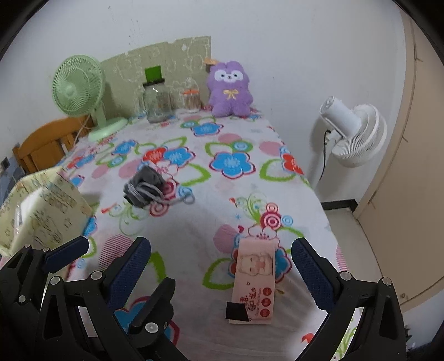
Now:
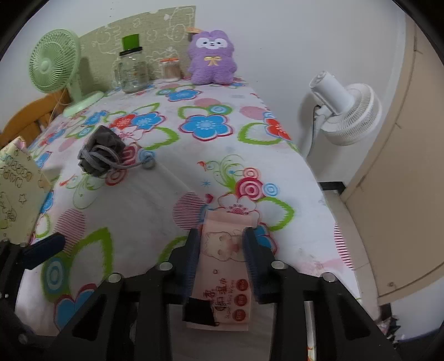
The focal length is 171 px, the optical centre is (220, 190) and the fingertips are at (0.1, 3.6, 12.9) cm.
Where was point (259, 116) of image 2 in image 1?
[276, 152]
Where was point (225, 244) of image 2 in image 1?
[254, 263]
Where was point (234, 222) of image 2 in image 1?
[260, 247]
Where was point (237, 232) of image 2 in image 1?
[263, 253]
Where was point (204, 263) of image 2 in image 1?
[240, 277]
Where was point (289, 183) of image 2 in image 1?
[301, 215]
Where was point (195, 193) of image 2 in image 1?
[230, 225]
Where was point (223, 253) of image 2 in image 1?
[253, 269]
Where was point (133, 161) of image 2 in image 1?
[174, 195]
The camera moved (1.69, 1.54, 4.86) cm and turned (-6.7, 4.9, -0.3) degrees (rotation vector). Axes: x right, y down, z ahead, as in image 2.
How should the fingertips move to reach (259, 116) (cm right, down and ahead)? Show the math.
Match in image 1: (276, 152)
Lens distortion: too large to triangulate
Depth: about 27.5 cm
Right of the camera: about 6.8 cm
Down from the camera: about -12.9 cm
From the fingertips = (right, down, depth) - fingertips = (6.8, -12.9, 27.5) - (0.1, 3.6, 12.9) = (6.7, -16.5, 14.6) cm
Between the fingers? no
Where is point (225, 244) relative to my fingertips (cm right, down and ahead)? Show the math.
Match in image 1: (254, 263)
Lens distortion: too large to triangulate
Depth: about 11.9 cm
Right of the camera = (x - centre x) * depth / focal length = (225 - 220) * 11.9 / 171 = 0.3 cm
Down from the camera = (y - centre y) * depth / focal length = (244 - 190) * 11.9 / 171 = 3.8 cm
From the fingertips = (right, down, depth) - fingertips = (0.3, 3.8, 11.9) - (0.1, 3.6, 12.9) = (0.2, 0.2, -1.0) cm
Between the fingers? yes
